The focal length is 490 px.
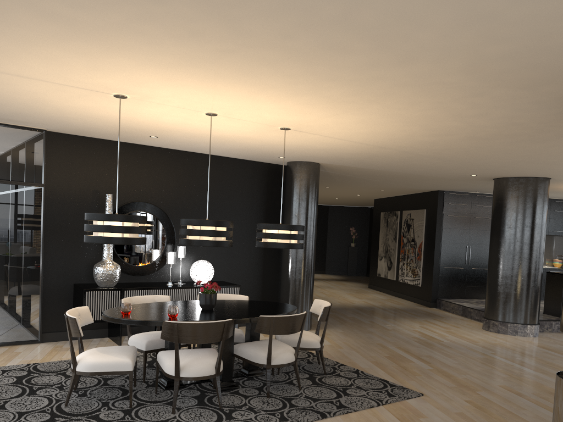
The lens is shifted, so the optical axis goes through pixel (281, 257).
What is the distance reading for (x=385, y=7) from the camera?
2.42m

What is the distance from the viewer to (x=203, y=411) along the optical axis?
4.18 m

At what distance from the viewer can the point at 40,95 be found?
4.47 m

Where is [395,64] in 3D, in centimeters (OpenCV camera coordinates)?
(75, -127, 321)

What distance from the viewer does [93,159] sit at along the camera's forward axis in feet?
21.4

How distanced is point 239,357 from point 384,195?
380 inches

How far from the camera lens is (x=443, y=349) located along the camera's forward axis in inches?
278

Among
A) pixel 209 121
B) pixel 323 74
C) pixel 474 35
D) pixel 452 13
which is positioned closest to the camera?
pixel 452 13

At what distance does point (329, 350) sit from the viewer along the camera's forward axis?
6655mm

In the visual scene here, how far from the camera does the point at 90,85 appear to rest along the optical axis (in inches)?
159

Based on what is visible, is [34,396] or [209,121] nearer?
[34,396]

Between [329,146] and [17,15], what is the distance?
4201 mm

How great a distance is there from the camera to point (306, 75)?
352 centimetres

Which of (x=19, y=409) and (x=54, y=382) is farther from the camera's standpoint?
(x=54, y=382)

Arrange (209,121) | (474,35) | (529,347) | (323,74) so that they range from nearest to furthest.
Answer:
(474,35) < (323,74) < (209,121) < (529,347)

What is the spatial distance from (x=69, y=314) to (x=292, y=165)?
4563mm

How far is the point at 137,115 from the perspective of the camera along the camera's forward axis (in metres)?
5.06

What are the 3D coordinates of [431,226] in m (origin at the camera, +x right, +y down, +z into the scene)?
(3.54, -0.74, 11.41)

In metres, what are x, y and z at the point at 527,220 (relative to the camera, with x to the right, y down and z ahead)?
(4.19, -0.63, 8.27)

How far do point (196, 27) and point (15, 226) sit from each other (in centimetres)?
444

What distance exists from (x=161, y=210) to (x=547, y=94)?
511 cm

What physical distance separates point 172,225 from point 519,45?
5.37 meters

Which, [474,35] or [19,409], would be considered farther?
[19,409]
